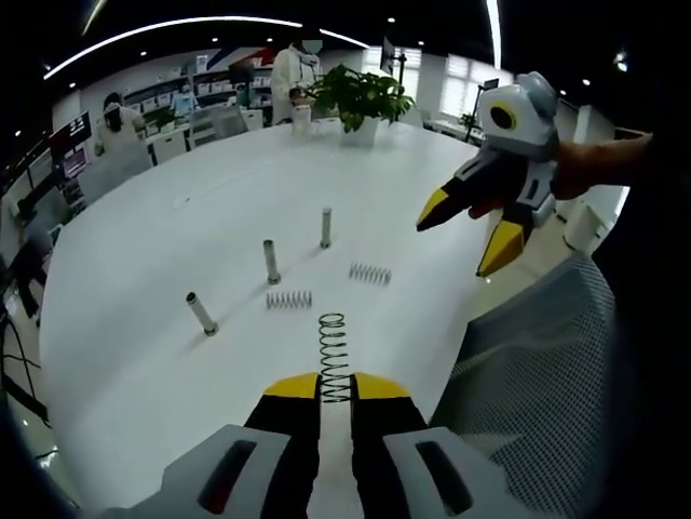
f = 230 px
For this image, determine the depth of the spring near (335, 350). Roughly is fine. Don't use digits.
two hundred sixteen millimetres
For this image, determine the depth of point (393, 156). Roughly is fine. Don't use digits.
seven hundred twenty-five millimetres
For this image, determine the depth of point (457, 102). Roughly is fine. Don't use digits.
three thousand five hundred eighty-six millimetres
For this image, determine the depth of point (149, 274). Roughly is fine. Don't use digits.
two hundred sixty-four millimetres
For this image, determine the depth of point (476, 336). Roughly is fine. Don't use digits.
two hundred twenty-five millimetres
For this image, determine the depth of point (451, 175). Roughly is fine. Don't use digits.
six hundred fifty-one millimetres
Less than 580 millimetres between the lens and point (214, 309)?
yes
